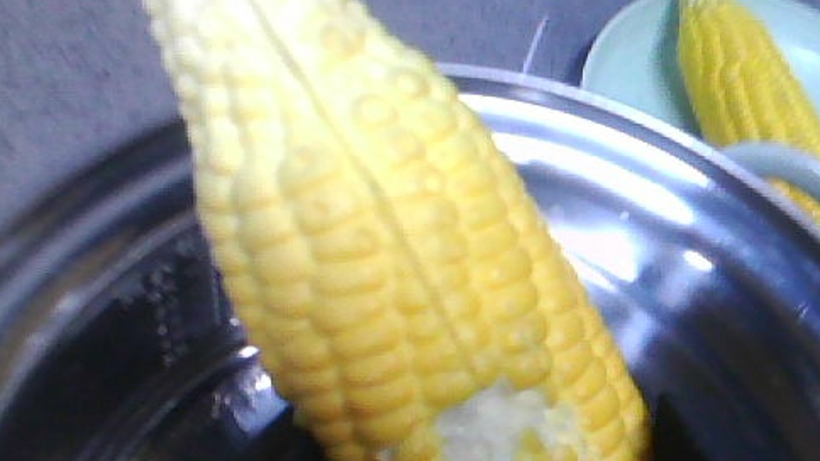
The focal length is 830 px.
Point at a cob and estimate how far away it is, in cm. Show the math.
Location: (405, 294)
Edges: (262, 354), (542, 222)
Size in the image = √((542 - 262)² + (354 - 222)²) = 310 px
Physical size ≈ 3.9 cm
Distance from the camera = focal length × physical size / size in the image = 830 × 3.9 / 310 = 10.4 cm
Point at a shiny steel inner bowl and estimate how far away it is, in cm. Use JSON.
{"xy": [112, 363], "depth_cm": 18.4}
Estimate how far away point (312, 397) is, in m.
0.100
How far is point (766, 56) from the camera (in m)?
0.386
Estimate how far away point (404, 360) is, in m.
0.097
